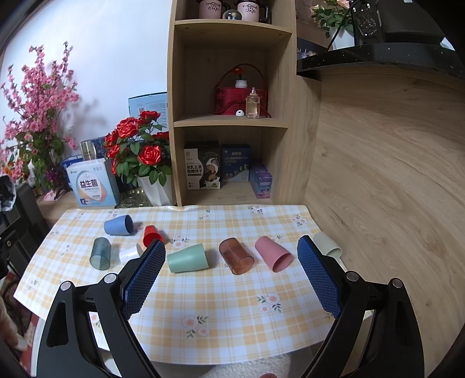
To reach the brown translucent cup at (236, 255), the pale grey cup at (327, 243) would have to move horizontally in the image, toward the left.
direction to move the mint green cup at (187, 258) to reach the pink cup at (273, 253), left or right: right
